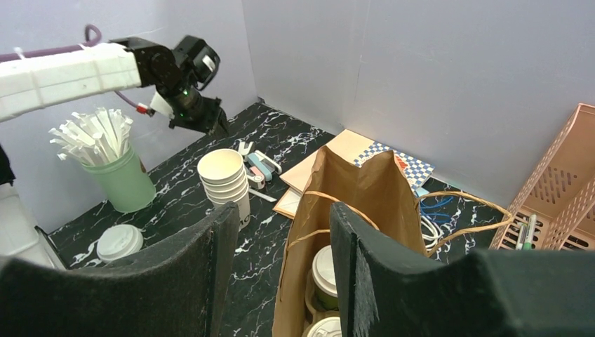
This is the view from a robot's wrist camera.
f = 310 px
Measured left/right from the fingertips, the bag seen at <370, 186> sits 0.109 m to the right.
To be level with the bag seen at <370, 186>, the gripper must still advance 0.168 m.
